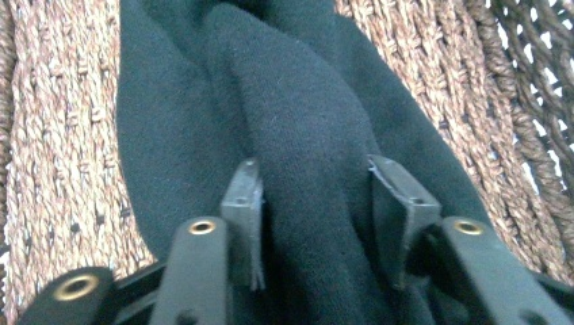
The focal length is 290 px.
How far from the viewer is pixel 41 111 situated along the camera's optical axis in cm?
14.0

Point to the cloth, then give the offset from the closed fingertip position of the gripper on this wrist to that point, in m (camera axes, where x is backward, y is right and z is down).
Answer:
[298, 168], offset (0.030, -0.007, -0.005)

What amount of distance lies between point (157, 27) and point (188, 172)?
68mm

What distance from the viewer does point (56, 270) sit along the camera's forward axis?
0.125m

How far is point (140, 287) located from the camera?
61mm

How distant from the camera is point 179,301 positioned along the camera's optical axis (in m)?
0.049

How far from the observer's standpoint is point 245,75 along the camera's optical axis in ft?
0.301

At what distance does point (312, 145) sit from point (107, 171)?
0.103m

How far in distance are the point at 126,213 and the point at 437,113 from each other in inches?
5.98

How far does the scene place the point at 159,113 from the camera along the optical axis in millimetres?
112

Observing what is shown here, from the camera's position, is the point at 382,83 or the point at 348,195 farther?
the point at 382,83

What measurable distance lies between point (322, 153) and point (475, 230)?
4.1 cm

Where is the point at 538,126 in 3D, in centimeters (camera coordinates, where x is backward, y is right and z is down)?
(-13.7, 11.9, -1.7)

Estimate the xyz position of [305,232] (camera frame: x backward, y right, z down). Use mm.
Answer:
(-78, 5, 19)

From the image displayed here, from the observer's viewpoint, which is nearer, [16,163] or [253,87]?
[253,87]

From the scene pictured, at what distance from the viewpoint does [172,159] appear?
0.105 m

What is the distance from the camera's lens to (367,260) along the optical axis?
0.270 ft

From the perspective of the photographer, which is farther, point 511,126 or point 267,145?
point 511,126
